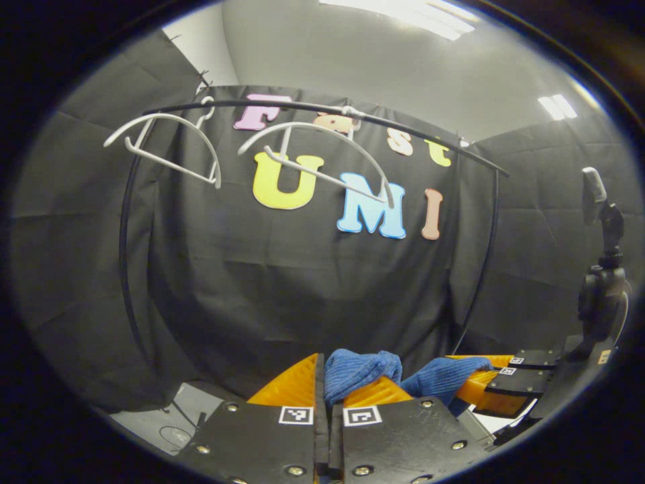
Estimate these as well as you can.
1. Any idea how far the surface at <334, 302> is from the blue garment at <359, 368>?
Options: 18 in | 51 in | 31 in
31 in
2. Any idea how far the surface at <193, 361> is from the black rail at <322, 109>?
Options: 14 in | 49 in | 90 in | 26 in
49 in
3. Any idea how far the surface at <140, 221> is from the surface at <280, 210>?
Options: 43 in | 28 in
28 in
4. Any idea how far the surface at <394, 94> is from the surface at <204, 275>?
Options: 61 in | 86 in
61 in
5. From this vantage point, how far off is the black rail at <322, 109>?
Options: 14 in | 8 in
14 in
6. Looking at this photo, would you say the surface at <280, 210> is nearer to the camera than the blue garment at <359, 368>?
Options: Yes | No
No
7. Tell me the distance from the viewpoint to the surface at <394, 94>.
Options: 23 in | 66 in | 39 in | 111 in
39 in
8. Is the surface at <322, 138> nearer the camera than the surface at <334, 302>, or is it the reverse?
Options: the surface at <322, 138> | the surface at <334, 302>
the surface at <334, 302>
